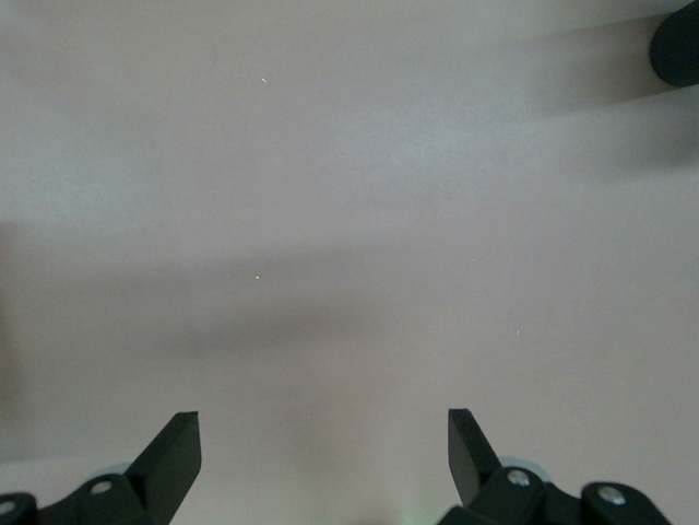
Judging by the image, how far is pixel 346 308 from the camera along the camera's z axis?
24.56 inches

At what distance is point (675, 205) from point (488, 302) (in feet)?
0.939

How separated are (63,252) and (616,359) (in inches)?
32.99

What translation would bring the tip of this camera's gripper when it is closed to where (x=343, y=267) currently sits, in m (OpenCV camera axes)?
(-0.002, -0.055, 0.450)

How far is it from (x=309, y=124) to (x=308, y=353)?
33.3cm

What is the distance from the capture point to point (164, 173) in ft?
1.973

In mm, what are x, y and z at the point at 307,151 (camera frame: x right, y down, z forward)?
(-62, -157, 589)

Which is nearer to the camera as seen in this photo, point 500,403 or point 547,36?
point 547,36

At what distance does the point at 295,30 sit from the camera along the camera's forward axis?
562mm

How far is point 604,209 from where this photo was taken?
1.917 feet

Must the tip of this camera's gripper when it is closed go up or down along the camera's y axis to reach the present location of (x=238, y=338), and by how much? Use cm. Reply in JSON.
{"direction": "down", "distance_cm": 5.2}

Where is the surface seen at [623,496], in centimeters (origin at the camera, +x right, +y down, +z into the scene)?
(6.1, 5.2, 9.4)

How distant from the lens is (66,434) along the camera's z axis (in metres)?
0.679

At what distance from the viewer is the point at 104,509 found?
0.097 meters

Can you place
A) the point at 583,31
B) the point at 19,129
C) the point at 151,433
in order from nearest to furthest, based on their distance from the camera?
the point at 583,31 < the point at 19,129 < the point at 151,433

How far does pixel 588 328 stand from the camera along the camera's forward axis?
614 mm

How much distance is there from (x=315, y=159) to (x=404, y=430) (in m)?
0.430

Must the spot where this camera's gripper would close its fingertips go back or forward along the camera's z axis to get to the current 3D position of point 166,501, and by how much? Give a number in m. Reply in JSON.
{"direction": "back", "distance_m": 0.036}

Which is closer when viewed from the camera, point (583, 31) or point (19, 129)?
point (583, 31)

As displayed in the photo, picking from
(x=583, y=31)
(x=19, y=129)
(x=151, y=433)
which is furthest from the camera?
(x=151, y=433)

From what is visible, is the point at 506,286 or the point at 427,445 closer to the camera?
the point at 506,286

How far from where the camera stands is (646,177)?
1.886ft

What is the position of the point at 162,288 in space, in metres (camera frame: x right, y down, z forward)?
(-0.284, 0.036, 0.630)

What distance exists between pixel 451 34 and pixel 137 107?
0.442 metres

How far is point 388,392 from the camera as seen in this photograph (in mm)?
643

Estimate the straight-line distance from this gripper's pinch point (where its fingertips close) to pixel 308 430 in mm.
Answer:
538

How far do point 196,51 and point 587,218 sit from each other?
58.7 centimetres
